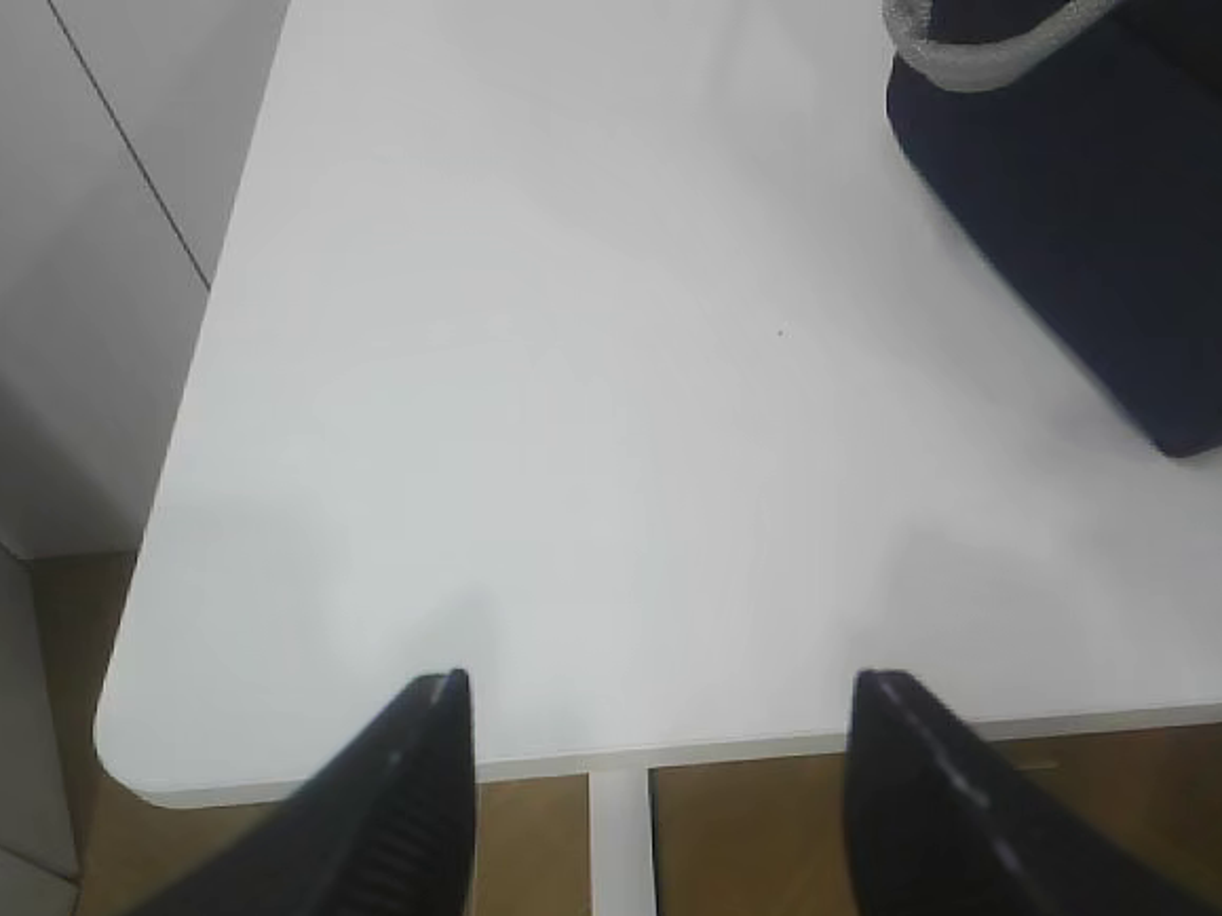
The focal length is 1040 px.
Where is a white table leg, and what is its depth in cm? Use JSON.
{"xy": [623, 889], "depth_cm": 84.2}
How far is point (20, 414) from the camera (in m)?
1.080
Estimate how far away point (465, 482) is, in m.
0.421
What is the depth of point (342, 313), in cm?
48.0
